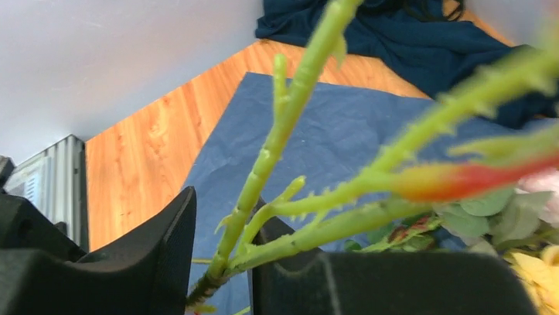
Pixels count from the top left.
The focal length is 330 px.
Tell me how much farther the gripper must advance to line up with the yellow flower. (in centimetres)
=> Approximately 1.7 centimetres
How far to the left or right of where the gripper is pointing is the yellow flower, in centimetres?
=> 25.4 centimetres to the right
